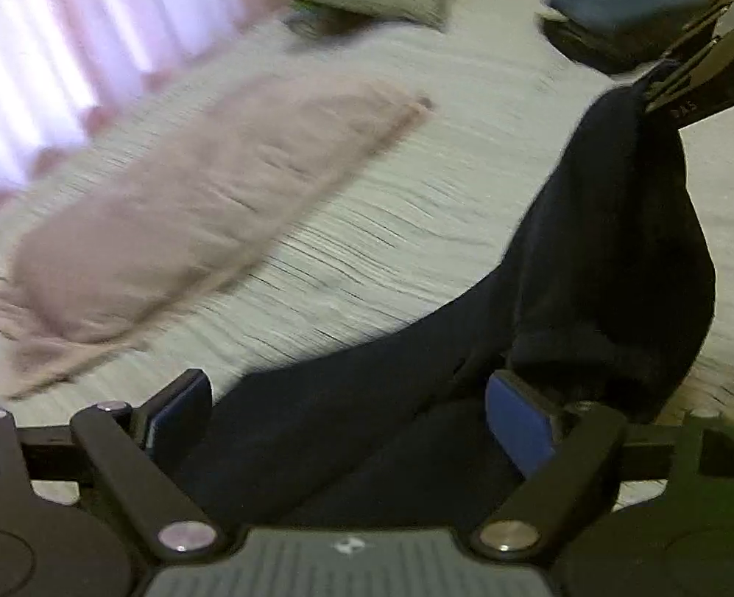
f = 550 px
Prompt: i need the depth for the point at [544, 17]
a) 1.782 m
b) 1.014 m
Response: b)

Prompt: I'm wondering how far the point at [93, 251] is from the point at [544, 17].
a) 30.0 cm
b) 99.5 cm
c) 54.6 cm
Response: b)

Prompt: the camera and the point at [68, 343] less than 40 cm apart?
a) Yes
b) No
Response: b)

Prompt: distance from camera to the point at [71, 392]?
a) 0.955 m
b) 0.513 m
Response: b)

